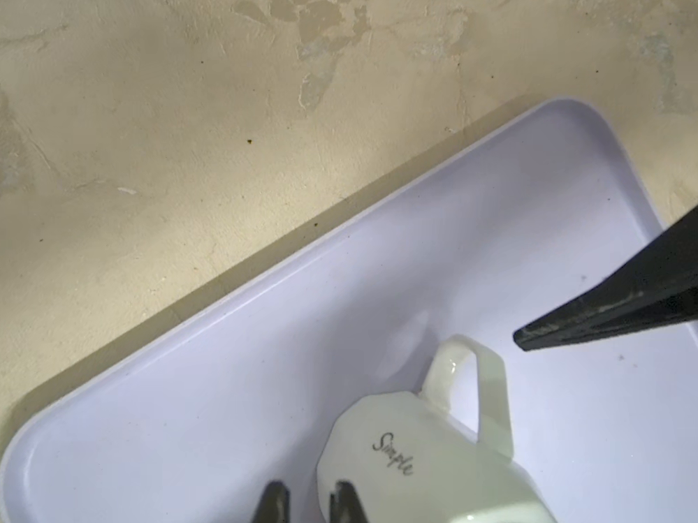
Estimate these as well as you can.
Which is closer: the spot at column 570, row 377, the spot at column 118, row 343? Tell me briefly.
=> The closer one is the spot at column 118, row 343.
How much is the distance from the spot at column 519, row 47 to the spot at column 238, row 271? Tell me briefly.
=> 21.9 centimetres
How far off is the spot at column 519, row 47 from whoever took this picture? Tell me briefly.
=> 30.0 centimetres.
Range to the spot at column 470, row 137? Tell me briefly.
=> 28.8 centimetres.
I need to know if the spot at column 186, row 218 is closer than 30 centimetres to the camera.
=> Yes
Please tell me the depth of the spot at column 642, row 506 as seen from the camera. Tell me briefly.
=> It's about 29.4 centimetres away.
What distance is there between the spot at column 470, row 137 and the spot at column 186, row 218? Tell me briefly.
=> Estimated: 17.3 centimetres.
